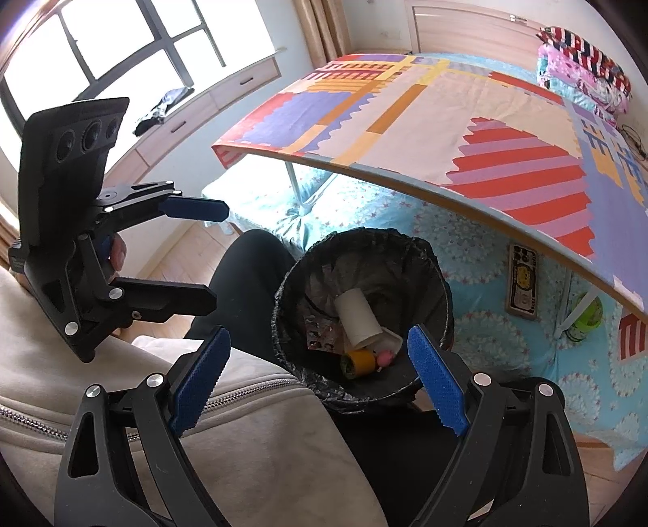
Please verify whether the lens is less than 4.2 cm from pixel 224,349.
Nope.
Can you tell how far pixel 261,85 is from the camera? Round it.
Its depth is about 135 cm.
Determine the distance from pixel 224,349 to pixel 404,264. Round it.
Straight line: 28 cm.
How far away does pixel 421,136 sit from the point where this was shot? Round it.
Somewhere near 26 cm.
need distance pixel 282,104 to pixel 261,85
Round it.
approx 136 cm
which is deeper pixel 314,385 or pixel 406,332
Pixel 406,332 sits farther back.
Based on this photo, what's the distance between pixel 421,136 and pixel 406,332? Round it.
About 29 cm.
